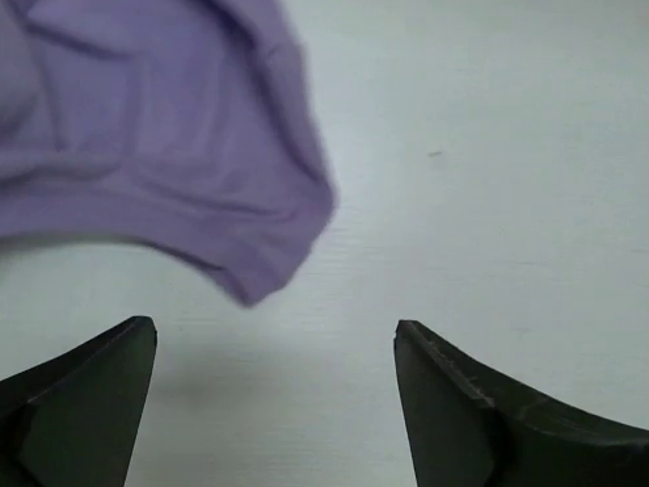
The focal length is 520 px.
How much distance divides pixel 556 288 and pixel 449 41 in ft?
0.52

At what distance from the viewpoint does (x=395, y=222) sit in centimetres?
29.1

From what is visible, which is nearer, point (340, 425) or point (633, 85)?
point (340, 425)

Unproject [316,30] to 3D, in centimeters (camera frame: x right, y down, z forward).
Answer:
(-0.5, -11.4, 28.3)

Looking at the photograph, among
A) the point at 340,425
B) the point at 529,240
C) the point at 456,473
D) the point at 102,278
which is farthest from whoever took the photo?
the point at 529,240

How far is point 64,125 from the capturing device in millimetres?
249

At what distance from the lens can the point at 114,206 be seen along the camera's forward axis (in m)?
0.25

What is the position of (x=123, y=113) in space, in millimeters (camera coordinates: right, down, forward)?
(-101, -65, 256)

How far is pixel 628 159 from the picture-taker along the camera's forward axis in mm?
330

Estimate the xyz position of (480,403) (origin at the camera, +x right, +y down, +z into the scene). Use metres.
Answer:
(0.025, 0.026, 0.084)

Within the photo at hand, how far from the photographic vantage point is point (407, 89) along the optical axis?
0.29 m

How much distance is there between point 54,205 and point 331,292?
14.8cm

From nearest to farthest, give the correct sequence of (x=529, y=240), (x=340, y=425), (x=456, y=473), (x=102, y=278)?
(x=456, y=473)
(x=102, y=278)
(x=340, y=425)
(x=529, y=240)

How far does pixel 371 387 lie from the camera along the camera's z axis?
284mm

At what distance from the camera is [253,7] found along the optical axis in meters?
0.27

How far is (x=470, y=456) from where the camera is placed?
0.09 meters

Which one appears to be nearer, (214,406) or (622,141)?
(214,406)

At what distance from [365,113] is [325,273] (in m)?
0.09

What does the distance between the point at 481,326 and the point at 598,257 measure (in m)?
0.09

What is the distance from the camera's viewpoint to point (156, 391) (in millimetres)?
256

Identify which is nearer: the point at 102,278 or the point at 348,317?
the point at 102,278

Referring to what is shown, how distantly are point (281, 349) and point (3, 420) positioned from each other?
20.5cm

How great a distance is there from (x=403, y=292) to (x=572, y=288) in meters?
0.11
